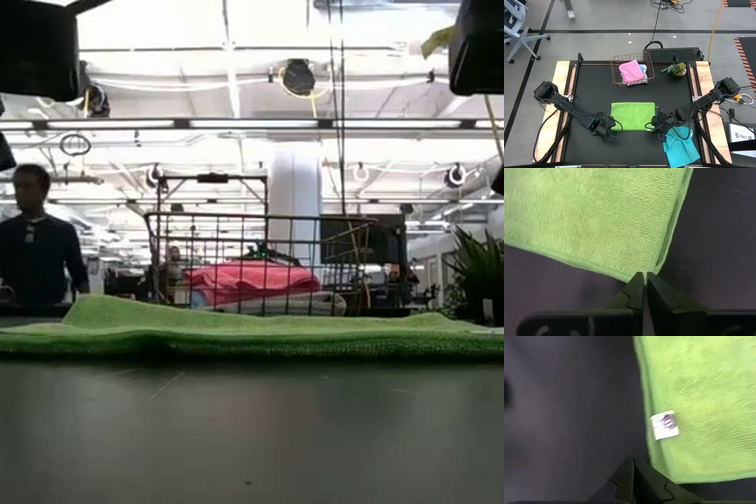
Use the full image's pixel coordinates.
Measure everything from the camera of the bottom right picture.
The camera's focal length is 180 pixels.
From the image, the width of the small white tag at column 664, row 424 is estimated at 2.2 cm.
